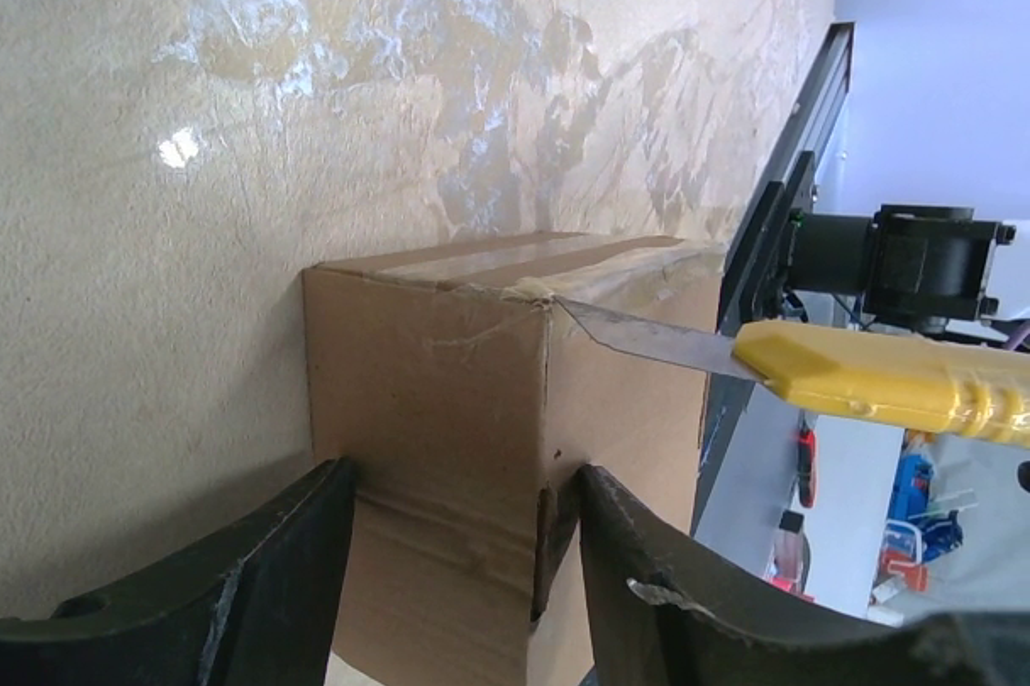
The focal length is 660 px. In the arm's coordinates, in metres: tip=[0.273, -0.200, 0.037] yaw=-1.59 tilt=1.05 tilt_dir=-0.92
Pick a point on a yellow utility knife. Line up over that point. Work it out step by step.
Yellow utility knife: pixel (912, 381)
Spot straight below the gripper: (462, 475)
Offset right in the image ≈ -0.003 m
Offset up in the image ≈ 0.037 m
Image right, in the arm's axes = (cos(yaw), sin(yaw)) = (cos(-1.59), sin(-1.59)) = (-0.019, -1.000)
Image up, in the arm's axes = (-sin(yaw), cos(yaw)) = (1.000, -0.019)
Move = offset right · image right + offset up · image up = -0.003 · (-0.019, -1.000) + 0.037 · (1.000, -0.019) = (0.037, 0.002) m
New position = tip + move = (0.273, -0.200) + (0.037, 0.002) = (0.310, -0.198) m
Distance to move = √(0.037² + 0.002²) = 0.037 m
Lined up before the move (within 0.02 m)? 0.037 ≥ 0.02, so no
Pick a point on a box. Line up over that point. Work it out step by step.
Box: pixel (463, 390)
Spot straight below the gripper: (462, 475)
Offset right in the image ≈ -0.013 m
Offset up in the image ≈ 0.025 m
Image right, in the arm's axes = (cos(yaw), sin(yaw)) = (cos(-1.59), sin(-1.59)) = (-0.019, -1.000)
Image up, in the arm's axes = (-sin(yaw), cos(yaw)) = (1.000, -0.019)
Move = offset right · image right + offset up · image up = -0.013 · (-0.019, -1.000) + 0.025 · (1.000, -0.019) = (0.025, 0.013) m
New position = tip + move = (0.273, -0.200) + (0.025, 0.013) = (0.298, -0.187) m
Distance to move = √(0.025² + 0.013²) = 0.028 m
Lined up before the move (within 0.02 m)? 0.028 ≥ 0.02, so no
